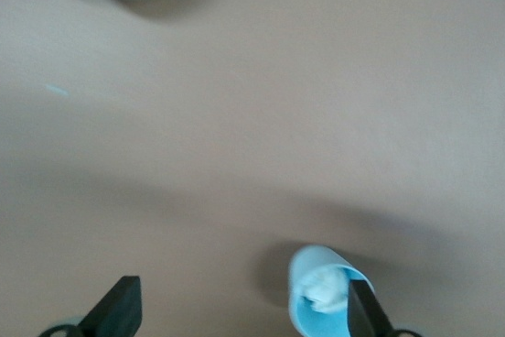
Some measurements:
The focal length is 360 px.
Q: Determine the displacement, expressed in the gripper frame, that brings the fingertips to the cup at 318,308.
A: 60 mm right, 92 mm down, 169 mm forward
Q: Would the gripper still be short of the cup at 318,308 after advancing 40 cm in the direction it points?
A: no
